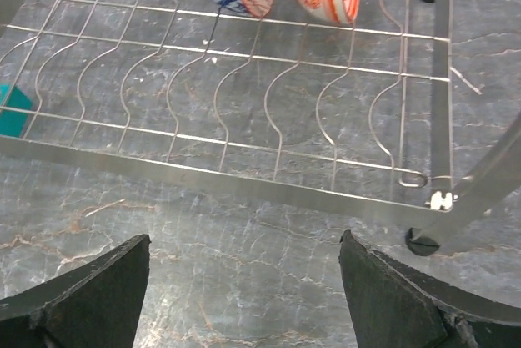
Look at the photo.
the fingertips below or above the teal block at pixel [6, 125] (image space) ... below
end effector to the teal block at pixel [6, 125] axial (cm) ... 16.8
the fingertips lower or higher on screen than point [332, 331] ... higher
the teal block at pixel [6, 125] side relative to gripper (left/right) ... left
